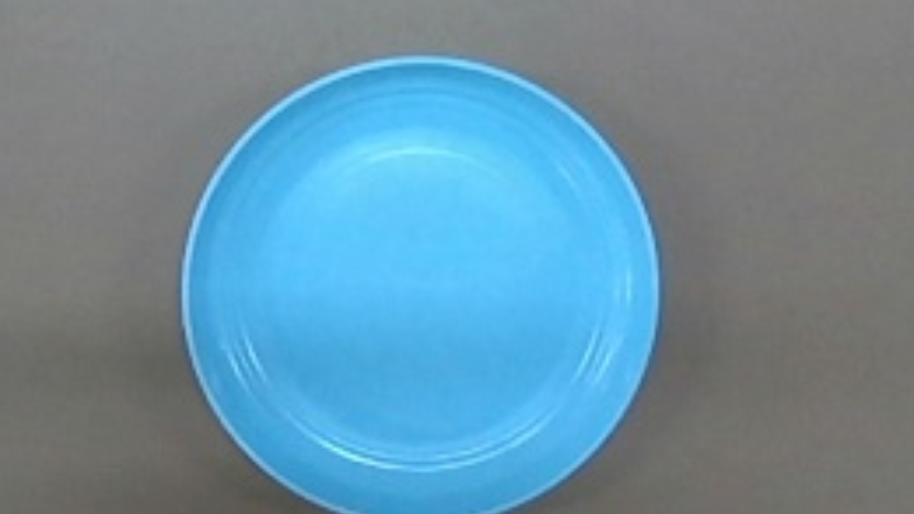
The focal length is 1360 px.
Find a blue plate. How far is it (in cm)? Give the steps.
Position in the image: (421, 263)
Endpoints: (183, 290), (656, 290)
Span in pixels = 656 − 183 = 473 px
Actual span ≈ 19.7 cm
Depth = focal length × actual span / span in pixels = 1360 × 19.7 / 473 = 56.6 cm
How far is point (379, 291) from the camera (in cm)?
58.3
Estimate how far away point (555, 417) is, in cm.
58.1
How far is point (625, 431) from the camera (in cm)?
59.8
